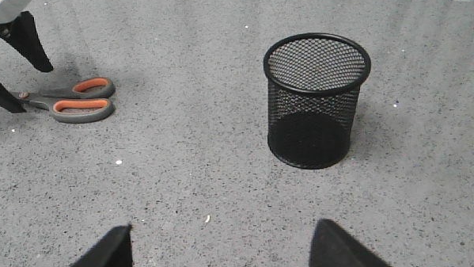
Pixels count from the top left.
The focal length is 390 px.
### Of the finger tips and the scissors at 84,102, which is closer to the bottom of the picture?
the finger tips

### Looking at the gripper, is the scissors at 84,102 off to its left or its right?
left

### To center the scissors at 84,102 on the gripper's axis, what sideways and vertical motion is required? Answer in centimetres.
left: 15.8 cm, down: 4.2 cm

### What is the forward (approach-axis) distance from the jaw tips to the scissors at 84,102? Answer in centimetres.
34.5 cm

